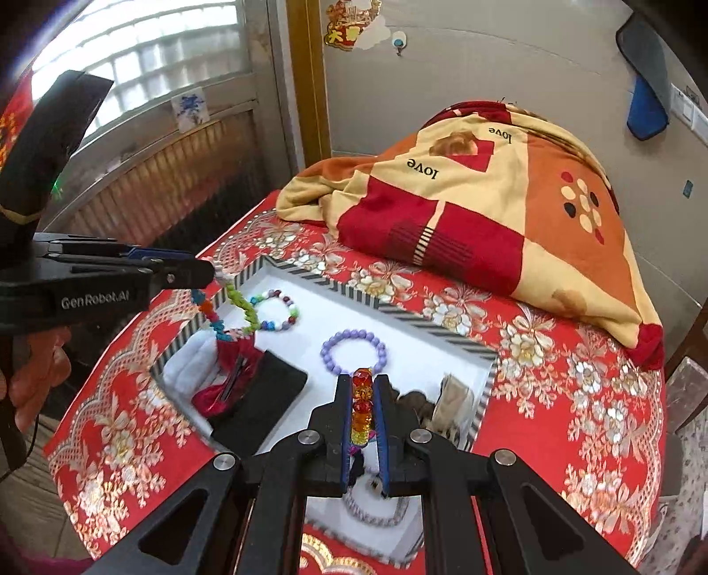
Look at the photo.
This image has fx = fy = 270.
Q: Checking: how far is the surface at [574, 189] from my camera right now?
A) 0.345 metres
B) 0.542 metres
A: A)
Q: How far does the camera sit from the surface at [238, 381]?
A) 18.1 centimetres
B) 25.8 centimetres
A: B)
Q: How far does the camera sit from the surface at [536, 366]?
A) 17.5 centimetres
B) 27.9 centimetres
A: B)
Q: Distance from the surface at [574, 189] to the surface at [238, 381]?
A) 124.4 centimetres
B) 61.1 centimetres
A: B)
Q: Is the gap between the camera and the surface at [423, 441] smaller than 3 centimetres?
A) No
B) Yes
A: A)
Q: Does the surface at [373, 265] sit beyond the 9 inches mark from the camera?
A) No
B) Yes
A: B)
